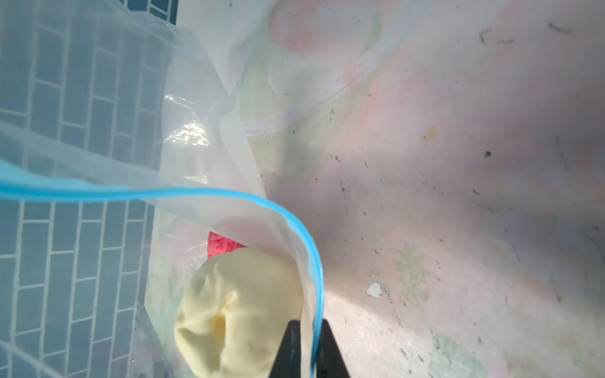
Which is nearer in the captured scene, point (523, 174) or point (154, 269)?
point (523, 174)

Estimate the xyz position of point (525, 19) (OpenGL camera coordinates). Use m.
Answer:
(0.115, 0.082, -0.125)

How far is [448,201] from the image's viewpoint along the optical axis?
0.469 ft

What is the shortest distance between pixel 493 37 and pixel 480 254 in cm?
11.2

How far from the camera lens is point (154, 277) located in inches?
21.45

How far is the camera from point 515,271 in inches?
4.72

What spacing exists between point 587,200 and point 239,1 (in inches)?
16.01

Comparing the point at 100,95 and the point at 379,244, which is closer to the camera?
the point at 379,244

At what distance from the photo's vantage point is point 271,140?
268 millimetres

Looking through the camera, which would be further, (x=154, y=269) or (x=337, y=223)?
(x=154, y=269)

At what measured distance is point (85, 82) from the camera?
0.484 m

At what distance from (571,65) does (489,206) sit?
6.9 cm

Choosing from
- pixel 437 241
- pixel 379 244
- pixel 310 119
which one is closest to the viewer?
pixel 437 241

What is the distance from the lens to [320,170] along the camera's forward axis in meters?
0.214

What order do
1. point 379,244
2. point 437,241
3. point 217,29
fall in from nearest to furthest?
point 437,241 → point 379,244 → point 217,29

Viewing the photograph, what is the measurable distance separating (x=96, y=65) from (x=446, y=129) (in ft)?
2.052

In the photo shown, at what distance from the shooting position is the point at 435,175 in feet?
0.489

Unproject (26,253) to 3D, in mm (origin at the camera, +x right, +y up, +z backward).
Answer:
(-549, -119, -480)

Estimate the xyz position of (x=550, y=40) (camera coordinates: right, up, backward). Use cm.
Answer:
(12.0, 6.8, -11.8)

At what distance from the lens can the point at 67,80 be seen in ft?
1.558

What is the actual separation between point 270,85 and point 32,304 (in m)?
0.656

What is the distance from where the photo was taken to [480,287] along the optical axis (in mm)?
129

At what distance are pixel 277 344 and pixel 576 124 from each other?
176 millimetres
